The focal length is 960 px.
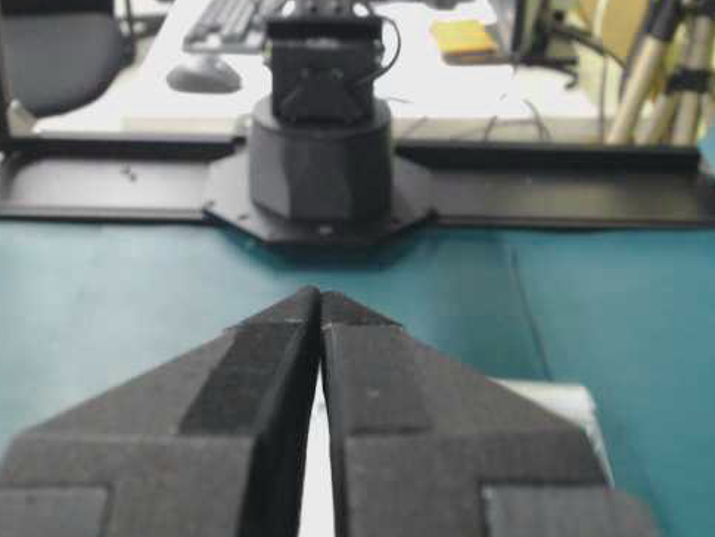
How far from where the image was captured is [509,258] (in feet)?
2.502

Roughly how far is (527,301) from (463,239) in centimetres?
9.9

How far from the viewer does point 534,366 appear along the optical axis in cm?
63.7

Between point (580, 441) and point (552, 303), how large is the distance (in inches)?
25.16

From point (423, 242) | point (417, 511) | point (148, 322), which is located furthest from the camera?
point (423, 242)

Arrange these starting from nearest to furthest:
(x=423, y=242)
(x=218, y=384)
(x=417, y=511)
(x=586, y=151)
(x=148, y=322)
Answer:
1. (x=417, y=511)
2. (x=218, y=384)
3. (x=148, y=322)
4. (x=423, y=242)
5. (x=586, y=151)

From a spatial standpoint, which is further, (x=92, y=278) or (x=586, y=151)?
(x=586, y=151)

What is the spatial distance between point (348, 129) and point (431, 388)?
2.147 feet

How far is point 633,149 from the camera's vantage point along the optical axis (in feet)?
3.025

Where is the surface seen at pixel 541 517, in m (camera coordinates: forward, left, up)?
(0.077, -0.015, -0.020)

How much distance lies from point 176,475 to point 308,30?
0.643m

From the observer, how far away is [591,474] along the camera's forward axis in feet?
0.256

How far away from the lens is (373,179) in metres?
0.765

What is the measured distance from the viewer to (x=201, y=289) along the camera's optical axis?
0.696m

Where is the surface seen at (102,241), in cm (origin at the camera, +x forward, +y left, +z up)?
(75.0, 20.0, 2.1)

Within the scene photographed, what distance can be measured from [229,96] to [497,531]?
1.072 meters

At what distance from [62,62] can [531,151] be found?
1.073 metres

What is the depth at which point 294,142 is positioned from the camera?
73.6cm

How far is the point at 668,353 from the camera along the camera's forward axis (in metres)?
0.660

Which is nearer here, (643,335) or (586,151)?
(643,335)

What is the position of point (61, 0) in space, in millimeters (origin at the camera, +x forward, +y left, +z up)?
(1897, 588, 531)

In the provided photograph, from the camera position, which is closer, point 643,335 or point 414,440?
point 414,440

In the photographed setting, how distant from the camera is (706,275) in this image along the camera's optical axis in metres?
0.755
